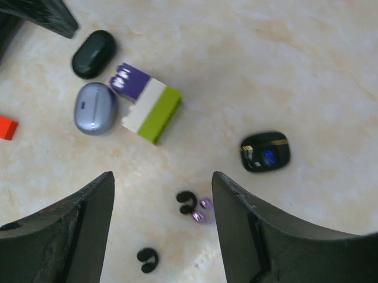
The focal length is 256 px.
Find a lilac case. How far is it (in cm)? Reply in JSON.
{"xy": [95, 108], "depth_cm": 29.4}
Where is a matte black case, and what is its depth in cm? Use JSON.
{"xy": [94, 53], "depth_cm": 30.9}
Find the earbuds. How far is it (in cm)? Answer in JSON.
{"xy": [187, 201], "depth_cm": 29.5}
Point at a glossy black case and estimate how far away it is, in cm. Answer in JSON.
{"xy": [265, 151], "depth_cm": 27.4}
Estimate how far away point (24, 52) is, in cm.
34.4
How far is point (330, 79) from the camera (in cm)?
30.2
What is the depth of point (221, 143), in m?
0.303
